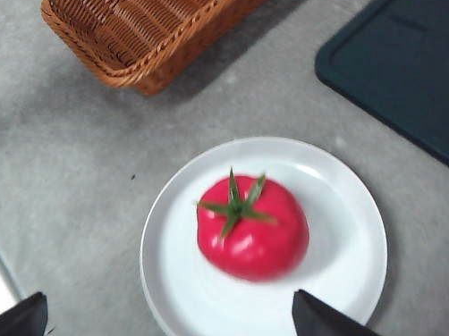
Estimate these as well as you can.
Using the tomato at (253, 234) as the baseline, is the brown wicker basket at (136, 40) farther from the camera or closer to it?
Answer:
farther
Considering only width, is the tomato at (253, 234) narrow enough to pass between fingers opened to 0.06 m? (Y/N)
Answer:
N
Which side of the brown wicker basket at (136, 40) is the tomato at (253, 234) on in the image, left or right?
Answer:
right
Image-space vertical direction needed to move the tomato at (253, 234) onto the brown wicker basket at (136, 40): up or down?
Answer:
up
